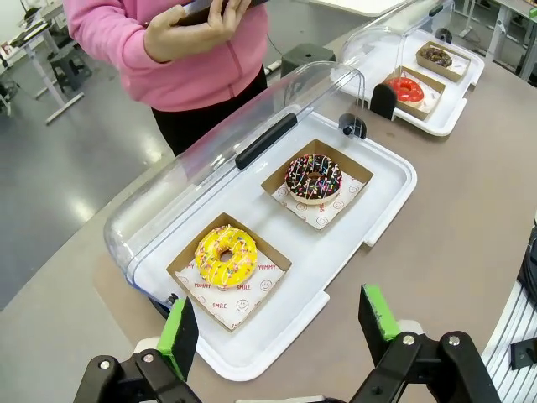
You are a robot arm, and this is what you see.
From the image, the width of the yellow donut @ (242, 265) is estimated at 9.0cm.
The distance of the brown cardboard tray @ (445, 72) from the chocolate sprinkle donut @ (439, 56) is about 6.6cm.
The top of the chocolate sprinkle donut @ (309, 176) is 4.6cm above the table.
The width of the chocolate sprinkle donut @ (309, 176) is 9.2cm.
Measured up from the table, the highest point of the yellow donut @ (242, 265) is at 4.2cm.
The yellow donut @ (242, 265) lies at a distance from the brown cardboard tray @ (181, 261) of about 10.3cm.
